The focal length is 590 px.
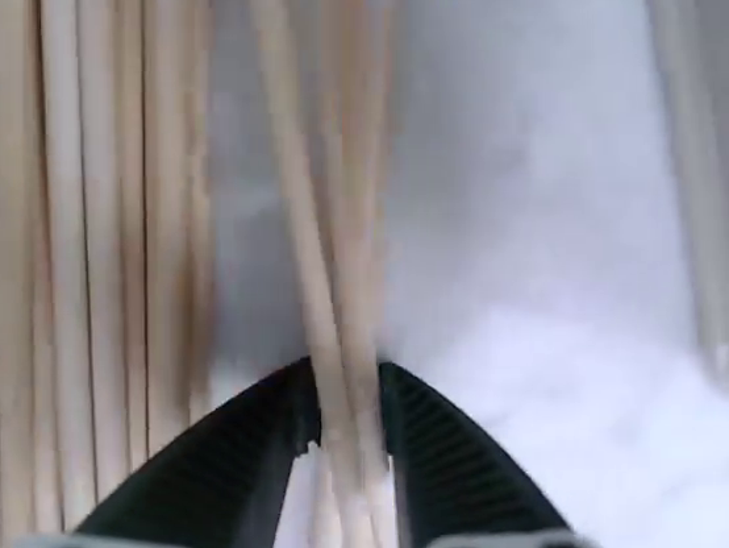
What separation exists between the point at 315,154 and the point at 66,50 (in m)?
0.050

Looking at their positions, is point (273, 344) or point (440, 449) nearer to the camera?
point (440, 449)

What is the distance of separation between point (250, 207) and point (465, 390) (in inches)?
2.52

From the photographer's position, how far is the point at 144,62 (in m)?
0.116

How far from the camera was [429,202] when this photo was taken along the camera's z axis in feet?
0.419

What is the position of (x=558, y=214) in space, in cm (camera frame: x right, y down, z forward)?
(4.1, -1.3, 12.6)

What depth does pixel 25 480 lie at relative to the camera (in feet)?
0.441

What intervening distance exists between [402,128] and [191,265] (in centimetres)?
5.4

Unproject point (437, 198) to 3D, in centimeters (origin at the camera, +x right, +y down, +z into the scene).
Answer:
(1.6, -1.6, 12.7)

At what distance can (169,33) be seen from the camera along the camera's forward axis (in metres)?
0.113

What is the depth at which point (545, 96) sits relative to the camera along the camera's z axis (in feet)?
0.390

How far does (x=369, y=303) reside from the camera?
0.132m

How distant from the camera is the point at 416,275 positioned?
0.132 meters

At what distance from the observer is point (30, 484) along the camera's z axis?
135 mm

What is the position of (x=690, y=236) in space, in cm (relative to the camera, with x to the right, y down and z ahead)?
(6.9, -0.8, 12.8)

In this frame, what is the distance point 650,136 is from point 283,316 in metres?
0.086

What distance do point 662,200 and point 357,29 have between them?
72mm

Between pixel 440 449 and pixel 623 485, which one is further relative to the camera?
pixel 623 485

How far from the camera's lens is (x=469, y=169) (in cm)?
12.5
